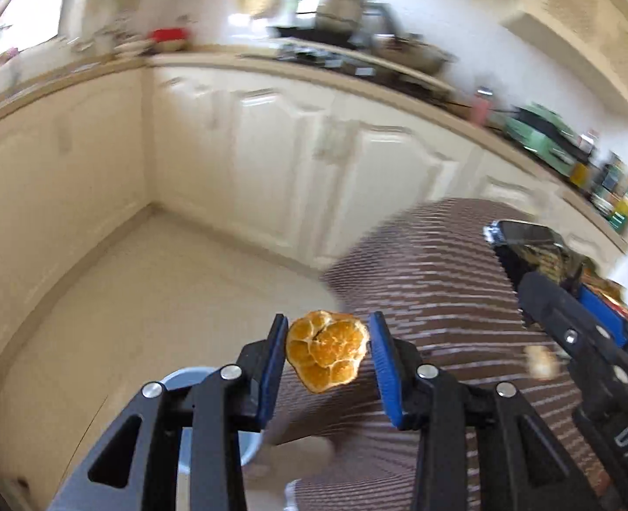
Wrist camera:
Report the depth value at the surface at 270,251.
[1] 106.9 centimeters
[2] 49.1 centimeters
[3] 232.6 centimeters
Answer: [1]
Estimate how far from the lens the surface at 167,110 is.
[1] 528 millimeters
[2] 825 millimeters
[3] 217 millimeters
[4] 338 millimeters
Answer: [2]
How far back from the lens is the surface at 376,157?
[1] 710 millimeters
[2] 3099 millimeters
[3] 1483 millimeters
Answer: [1]
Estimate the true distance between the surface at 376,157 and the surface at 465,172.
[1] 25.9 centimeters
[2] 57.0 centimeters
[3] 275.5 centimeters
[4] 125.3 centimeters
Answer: [1]
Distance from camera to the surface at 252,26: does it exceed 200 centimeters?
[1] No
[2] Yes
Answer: [1]
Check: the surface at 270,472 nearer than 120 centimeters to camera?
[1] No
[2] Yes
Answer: [2]
